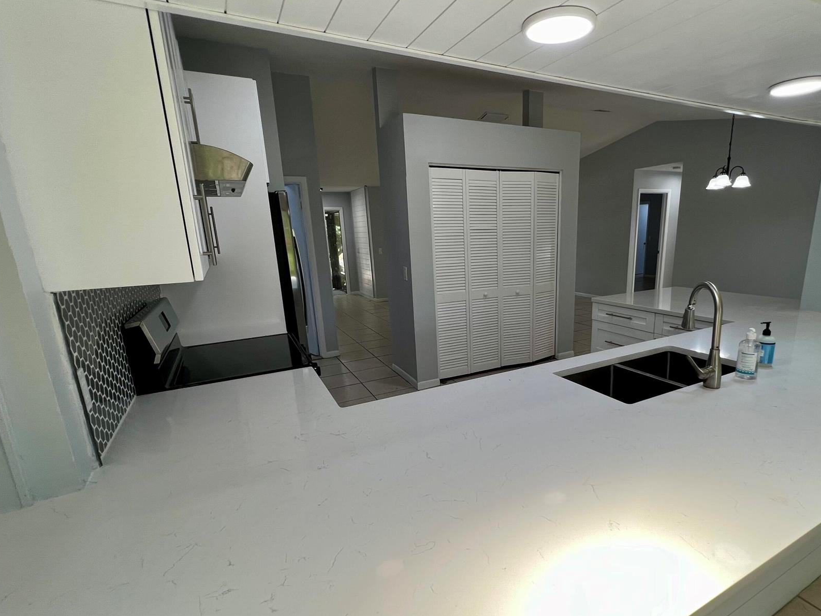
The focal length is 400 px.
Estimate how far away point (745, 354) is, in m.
1.516
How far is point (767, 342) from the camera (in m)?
1.641
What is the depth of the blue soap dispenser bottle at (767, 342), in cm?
167.5
